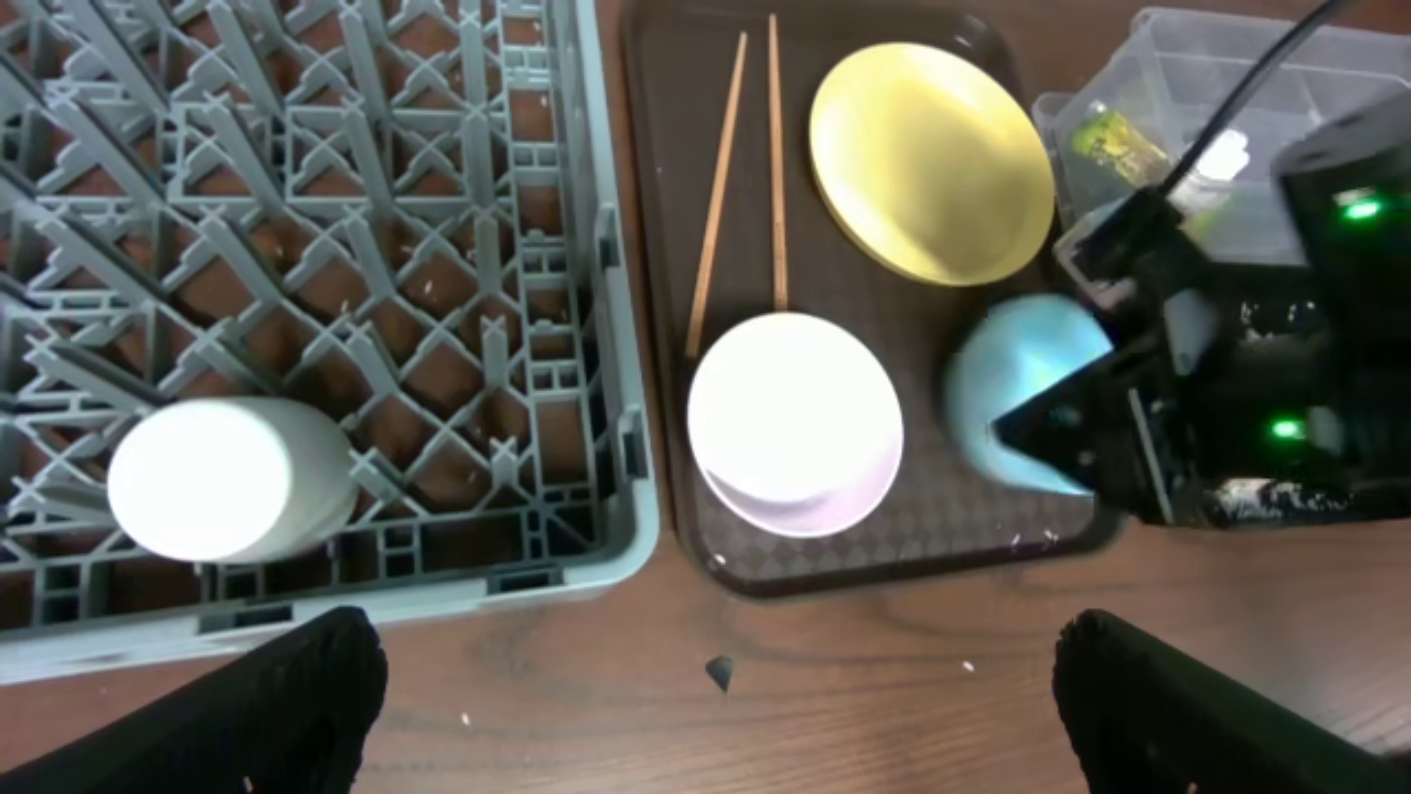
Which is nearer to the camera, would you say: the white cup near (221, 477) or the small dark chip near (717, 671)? The white cup, it seems.
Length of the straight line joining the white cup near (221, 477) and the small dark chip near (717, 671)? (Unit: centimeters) About 24.8 cm, straight-line.
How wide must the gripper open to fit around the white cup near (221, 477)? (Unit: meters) Just about 0.059 m.
